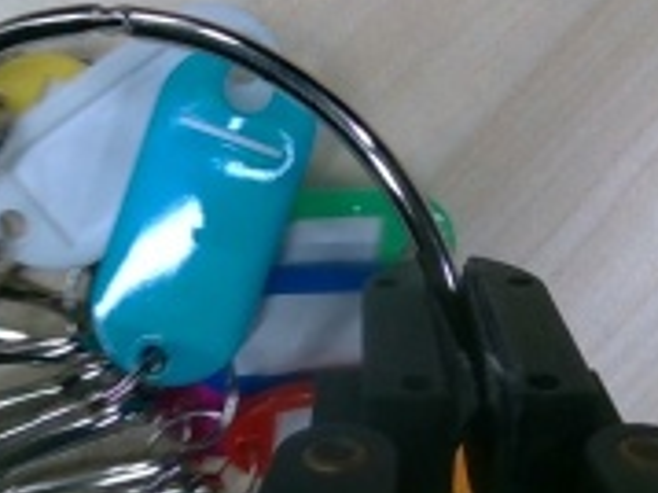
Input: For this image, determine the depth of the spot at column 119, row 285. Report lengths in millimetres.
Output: 116
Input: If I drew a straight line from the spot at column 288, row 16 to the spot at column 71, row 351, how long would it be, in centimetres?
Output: 6.1
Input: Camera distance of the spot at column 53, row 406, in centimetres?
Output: 12.7
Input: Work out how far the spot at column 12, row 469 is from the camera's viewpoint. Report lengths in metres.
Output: 0.130
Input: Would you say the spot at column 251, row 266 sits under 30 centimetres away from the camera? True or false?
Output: True.
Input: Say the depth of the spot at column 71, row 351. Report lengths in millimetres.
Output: 125
